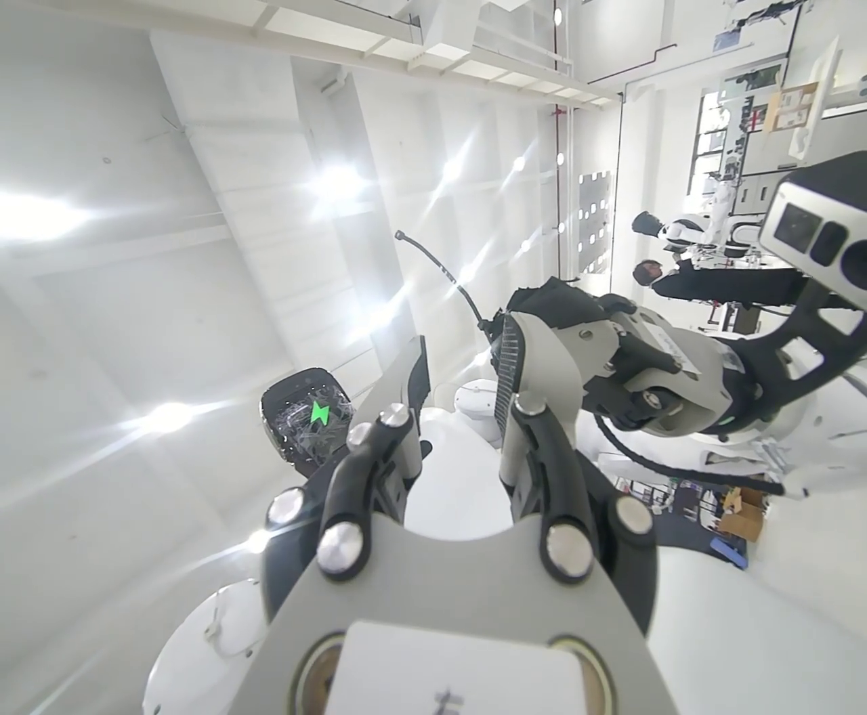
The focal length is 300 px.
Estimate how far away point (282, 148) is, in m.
4.26
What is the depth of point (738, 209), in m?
2.60
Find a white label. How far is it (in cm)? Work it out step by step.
Position in the image: (389, 669)
Edges: (338, 667), (580, 667)
Size in the image = 580 - 338 = 242 px
Real size: about 3.8 cm
Depth = focal length * real size / size in the image = 300 * 3.8 / 242 = 4.7 cm
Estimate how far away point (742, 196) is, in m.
2.60
